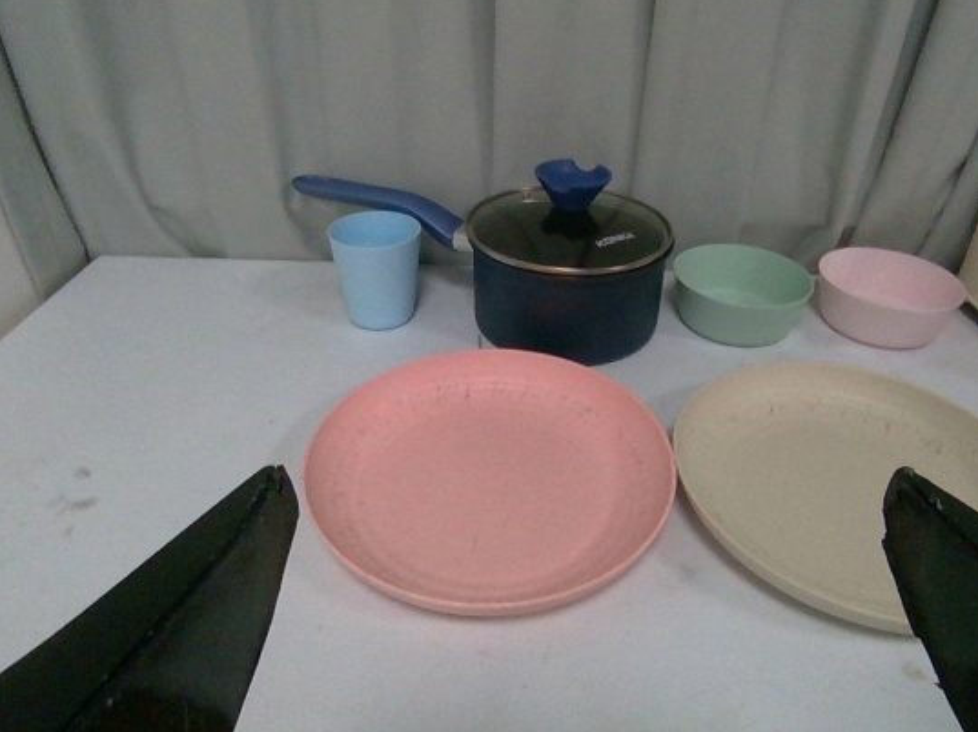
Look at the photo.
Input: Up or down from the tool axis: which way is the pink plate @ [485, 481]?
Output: down
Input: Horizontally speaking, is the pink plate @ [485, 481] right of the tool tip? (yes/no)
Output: no
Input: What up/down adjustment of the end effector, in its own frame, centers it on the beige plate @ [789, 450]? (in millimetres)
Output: down: 252 mm
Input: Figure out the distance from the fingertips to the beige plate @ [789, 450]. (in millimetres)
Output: 434 mm
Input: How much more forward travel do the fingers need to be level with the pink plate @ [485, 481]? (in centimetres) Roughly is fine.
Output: 27 cm
